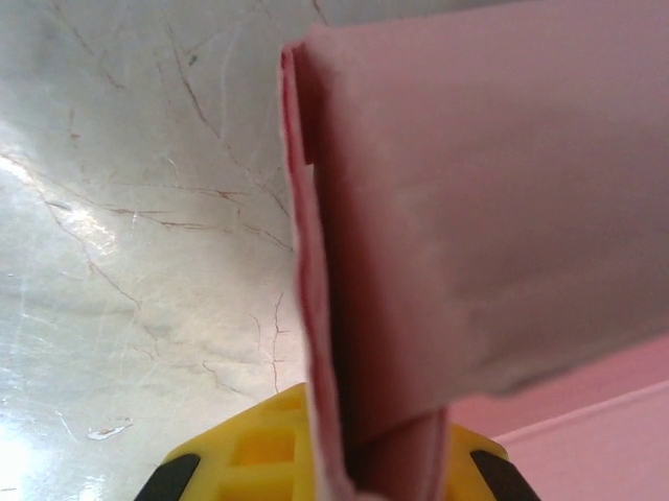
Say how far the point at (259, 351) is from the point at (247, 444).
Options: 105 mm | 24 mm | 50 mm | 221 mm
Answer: 50 mm
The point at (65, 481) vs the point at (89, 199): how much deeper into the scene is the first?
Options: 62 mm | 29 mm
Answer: 62 mm
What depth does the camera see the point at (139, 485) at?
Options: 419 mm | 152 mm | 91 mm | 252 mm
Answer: 152 mm
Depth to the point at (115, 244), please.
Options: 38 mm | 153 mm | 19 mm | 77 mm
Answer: 77 mm
